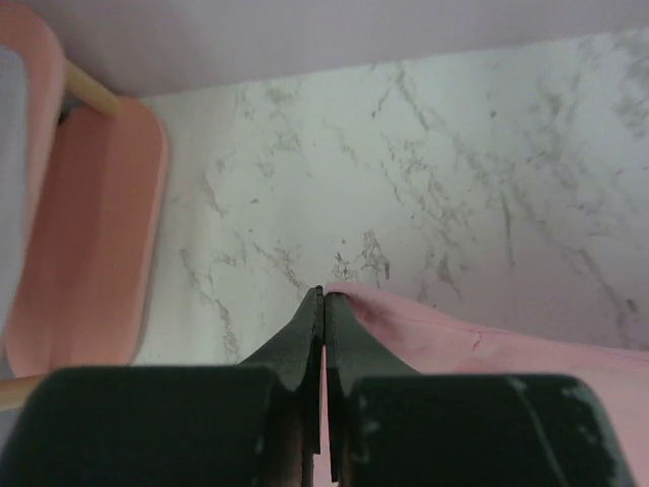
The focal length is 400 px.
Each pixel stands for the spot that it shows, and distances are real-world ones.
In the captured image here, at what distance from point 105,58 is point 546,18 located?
0.518 m

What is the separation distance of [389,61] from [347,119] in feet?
0.308

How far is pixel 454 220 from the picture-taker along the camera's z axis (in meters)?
0.453

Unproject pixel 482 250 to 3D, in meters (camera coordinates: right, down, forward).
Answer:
(0.169, 0.006, 0.441)

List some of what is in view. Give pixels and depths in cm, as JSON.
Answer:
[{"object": "veined marble", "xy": [426, 172], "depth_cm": 46.9}]

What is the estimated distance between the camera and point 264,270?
1.582 ft

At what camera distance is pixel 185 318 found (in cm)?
48.9

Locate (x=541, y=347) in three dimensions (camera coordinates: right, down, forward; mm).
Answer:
(82, 40, 154)

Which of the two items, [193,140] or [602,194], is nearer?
[602,194]

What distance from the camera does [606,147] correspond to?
0.438 m

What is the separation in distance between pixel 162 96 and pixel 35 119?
238 mm

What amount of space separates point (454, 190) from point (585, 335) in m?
0.204

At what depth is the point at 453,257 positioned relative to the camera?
44.5cm

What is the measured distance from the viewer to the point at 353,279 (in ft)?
1.514

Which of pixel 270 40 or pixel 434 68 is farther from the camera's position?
pixel 434 68

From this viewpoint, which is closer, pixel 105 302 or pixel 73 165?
pixel 105 302

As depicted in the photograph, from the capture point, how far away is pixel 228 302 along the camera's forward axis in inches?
19.00

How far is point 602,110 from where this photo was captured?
1.463 ft
